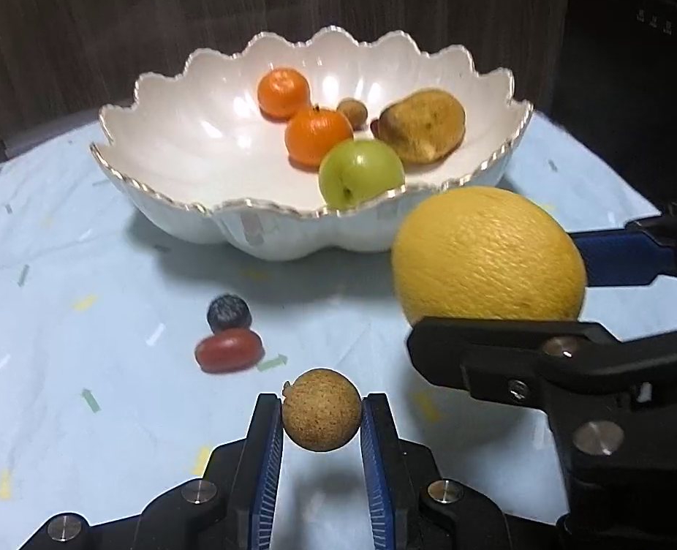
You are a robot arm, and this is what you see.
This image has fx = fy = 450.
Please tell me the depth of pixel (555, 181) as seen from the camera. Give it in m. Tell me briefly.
0.297m, roughly.
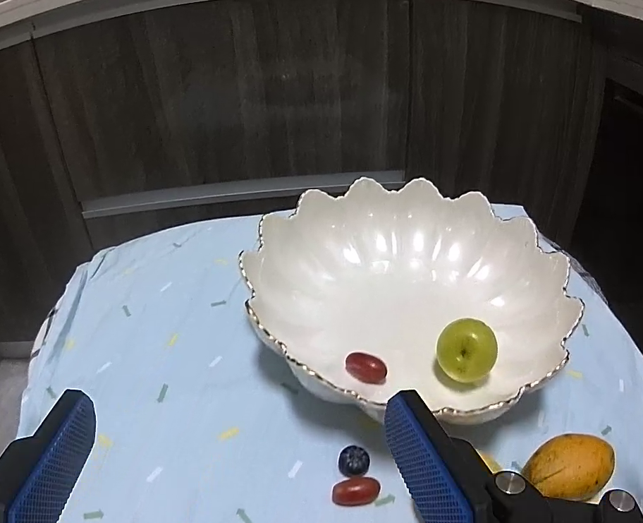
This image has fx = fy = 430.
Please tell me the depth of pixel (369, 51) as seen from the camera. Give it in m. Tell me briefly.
0.618m, roughly.
